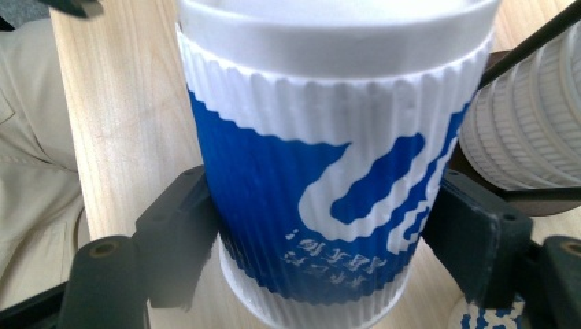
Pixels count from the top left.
<question>Compute the depth of the spot at [51, 117] in camera coordinates. No need to be exact.</question>
<answer>0.28 meters</answer>
<question>Say whether the spot at [374, 276] sits closer to the lens than the spot at [22, 165] does.</question>
<answer>yes</answer>
<question>Based on this photo, what's the distance between the spot at [374, 276] and the spot at [22, 165]? No need to be exact.</question>
<answer>0.35 meters</answer>
<question>Report the depth value at the spot at [536, 48]. No need to be exact.</question>
<answer>0.12 meters</answer>
<question>farther from camera: the spot at [224, 298] or the spot at [561, 51]?</question>
<answer>the spot at [224, 298]</answer>
<question>What's the range from the camera to the spot at [129, 67]? No need to be exact.</question>
<answer>0.21 meters</answer>
